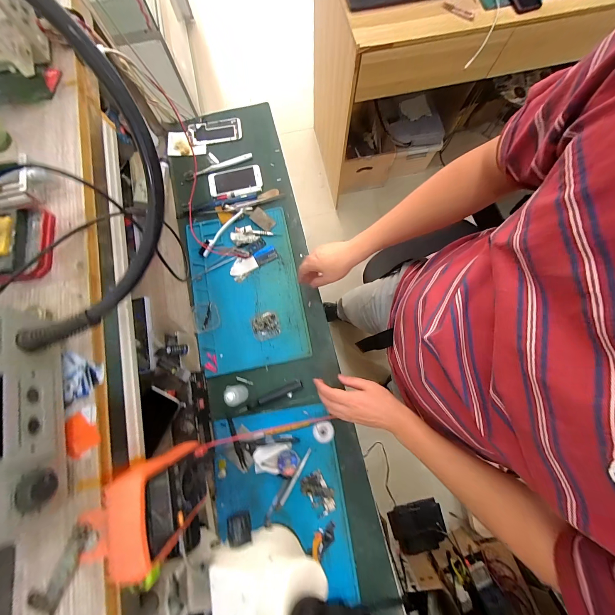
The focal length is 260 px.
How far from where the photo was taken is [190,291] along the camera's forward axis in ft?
1.97

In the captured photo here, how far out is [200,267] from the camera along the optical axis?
62.9 centimetres

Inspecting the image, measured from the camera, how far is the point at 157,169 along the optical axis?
0.27 m

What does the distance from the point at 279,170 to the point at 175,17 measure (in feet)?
6.22

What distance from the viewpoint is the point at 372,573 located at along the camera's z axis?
1.604 feet

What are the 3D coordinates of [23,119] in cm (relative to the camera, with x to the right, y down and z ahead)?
(-40.2, -26.6, 37.2)

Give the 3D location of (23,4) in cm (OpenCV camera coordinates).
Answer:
(-38.3, -40.8, 35.5)

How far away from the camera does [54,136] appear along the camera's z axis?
0.37 meters

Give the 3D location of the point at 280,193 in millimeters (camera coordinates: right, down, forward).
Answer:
(-69, -288, 663)

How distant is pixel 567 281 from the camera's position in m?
0.20

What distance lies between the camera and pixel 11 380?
0.23 m

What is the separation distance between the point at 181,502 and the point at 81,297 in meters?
0.28

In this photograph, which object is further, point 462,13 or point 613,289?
point 462,13

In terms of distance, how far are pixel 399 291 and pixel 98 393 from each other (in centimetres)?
50.1

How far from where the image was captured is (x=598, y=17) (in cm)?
76.5

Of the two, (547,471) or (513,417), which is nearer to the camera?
(547,471)

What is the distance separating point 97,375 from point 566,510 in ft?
1.47

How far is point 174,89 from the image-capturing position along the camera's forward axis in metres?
1.17

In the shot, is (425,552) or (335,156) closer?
(425,552)

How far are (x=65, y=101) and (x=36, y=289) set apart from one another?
285 mm

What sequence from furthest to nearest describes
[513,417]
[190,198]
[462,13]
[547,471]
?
[462,13] → [190,198] → [513,417] → [547,471]

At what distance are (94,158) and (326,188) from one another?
4.306 ft

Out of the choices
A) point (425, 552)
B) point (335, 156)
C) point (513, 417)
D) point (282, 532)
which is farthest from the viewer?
point (335, 156)
